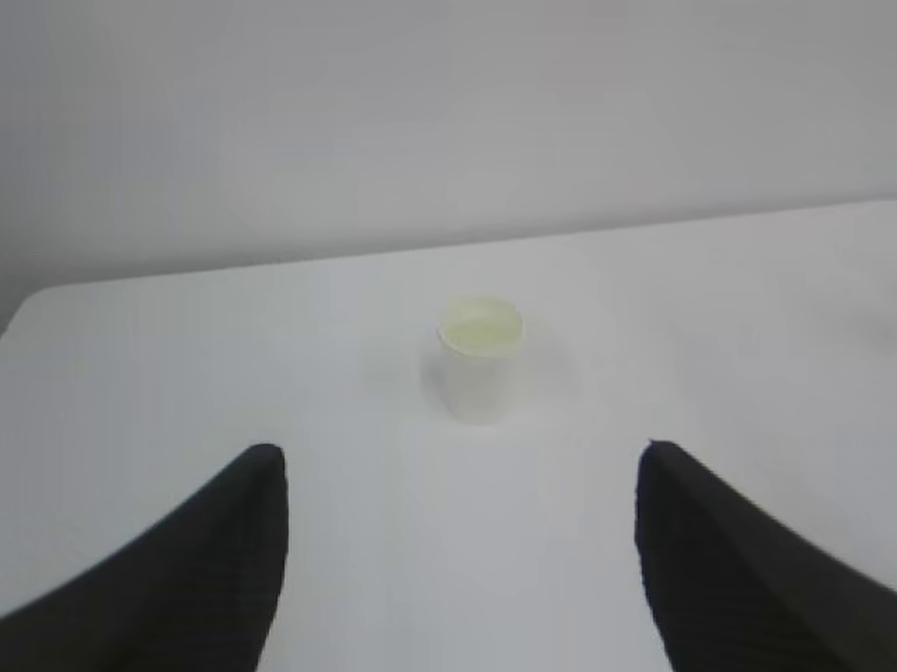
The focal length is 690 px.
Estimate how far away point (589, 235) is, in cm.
75.7
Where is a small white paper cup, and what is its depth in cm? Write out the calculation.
Pixel: (481, 328)
Edges: (480, 297), (480, 423)
Apparent span = 423 - 297 = 126 px
True span ≈ 9.8 cm
Depth = focal length * true span / apparent span = 690 * 9.8 / 126 = 53.7 cm
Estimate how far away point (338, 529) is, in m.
0.471
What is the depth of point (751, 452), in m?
0.512
